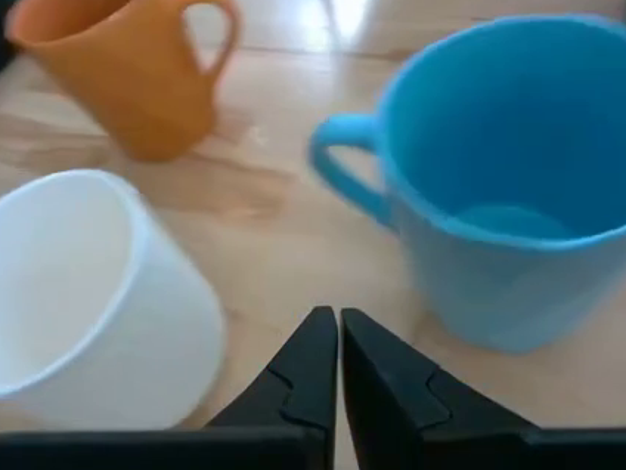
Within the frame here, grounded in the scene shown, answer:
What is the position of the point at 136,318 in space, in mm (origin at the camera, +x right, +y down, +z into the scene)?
(-56, 26, 150)

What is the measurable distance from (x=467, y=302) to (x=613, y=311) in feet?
0.259

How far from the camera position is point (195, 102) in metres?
0.288

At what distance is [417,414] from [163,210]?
0.813ft

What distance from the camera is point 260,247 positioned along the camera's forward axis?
0.253 m

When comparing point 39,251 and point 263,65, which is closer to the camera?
point 39,251

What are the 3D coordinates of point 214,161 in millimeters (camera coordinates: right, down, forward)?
(-61, -45, 296)

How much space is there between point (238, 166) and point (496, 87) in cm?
16.1

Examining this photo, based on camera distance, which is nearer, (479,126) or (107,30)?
(479,126)

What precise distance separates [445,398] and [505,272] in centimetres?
7.0

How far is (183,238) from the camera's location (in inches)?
10.58

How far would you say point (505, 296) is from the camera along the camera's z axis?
0.140 m

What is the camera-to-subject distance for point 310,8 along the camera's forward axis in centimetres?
35.9

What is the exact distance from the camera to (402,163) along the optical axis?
0.536ft

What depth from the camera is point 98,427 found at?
172mm

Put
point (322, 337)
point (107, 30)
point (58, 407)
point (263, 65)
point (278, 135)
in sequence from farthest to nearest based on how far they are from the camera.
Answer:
1. point (263, 65)
2. point (278, 135)
3. point (107, 30)
4. point (58, 407)
5. point (322, 337)

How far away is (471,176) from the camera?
0.204m
